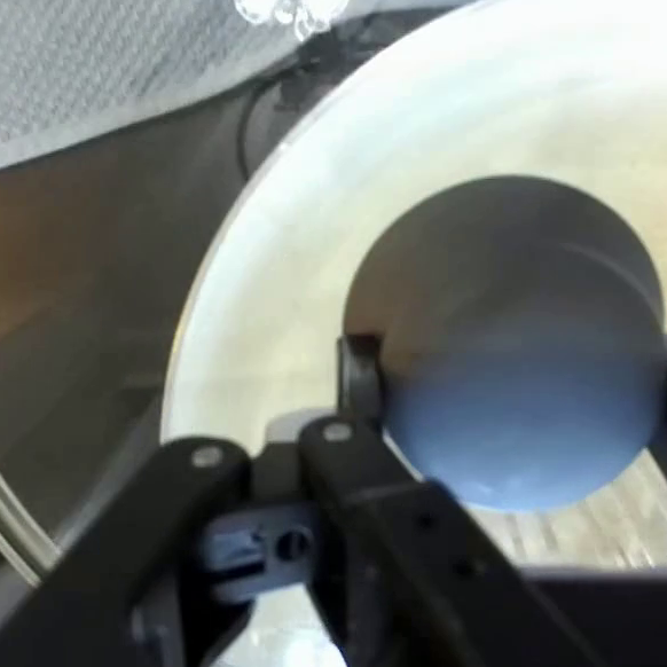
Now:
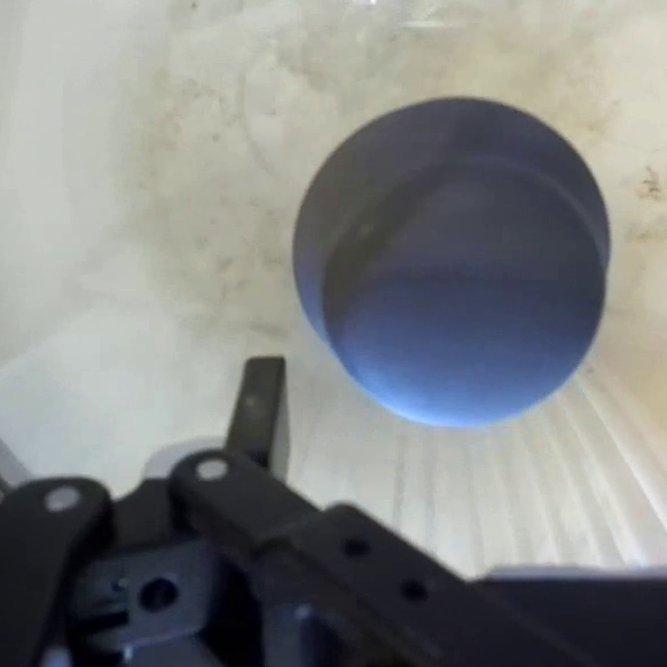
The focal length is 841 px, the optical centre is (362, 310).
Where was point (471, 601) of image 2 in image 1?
on the gripper
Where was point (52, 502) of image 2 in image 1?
on the gripper
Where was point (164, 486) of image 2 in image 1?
on the gripper
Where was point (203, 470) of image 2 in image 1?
on the gripper
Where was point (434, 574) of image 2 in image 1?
on the gripper
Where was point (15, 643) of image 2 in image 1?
on the gripper
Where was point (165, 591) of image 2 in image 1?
on the gripper
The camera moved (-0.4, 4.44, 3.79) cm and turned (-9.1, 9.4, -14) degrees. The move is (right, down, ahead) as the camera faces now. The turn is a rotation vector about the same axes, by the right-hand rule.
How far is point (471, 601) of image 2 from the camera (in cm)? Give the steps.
In image 1: it moves with the camera, so can't triangulate
Depth: about 8.4 cm
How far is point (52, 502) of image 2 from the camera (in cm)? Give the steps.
In image 1: it moves with the camera, so can't triangulate
Depth: about 10.6 cm
